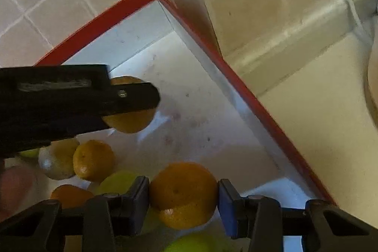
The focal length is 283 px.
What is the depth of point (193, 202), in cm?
11.8
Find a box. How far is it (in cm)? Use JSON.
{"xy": [231, 73], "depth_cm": 17.5}
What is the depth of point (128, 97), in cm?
16.1
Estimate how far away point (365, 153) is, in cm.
21.5
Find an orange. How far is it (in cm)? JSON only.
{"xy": [183, 194], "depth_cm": 11.9}
